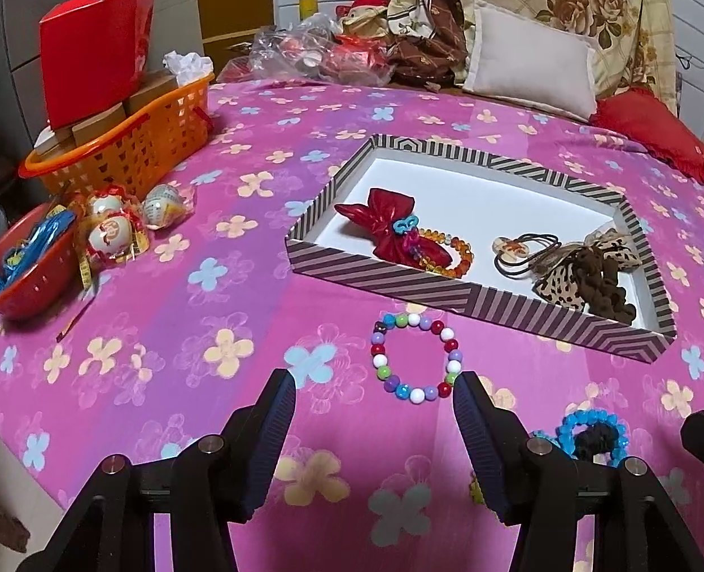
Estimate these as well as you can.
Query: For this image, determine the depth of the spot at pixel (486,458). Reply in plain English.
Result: From the lens, the spot at pixel (486,458) is about 8.0 cm away.
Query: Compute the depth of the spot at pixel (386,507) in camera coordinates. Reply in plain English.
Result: The distance between the lens and the spot at pixel (386,507) is 16.4 cm.
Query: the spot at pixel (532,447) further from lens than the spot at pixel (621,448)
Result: No
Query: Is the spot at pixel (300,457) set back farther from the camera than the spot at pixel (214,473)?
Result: Yes
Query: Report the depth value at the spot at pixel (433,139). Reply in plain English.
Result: The camera depth at the spot at pixel (433,139) is 48.7 cm.
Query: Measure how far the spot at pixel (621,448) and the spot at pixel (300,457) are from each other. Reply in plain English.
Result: The spot at pixel (621,448) and the spot at pixel (300,457) sit about 21.1 cm from each other.
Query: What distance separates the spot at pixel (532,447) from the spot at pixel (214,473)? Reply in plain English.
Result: distance from the spot at pixel (532,447) to the spot at pixel (214,473) is roughly 7.7 cm
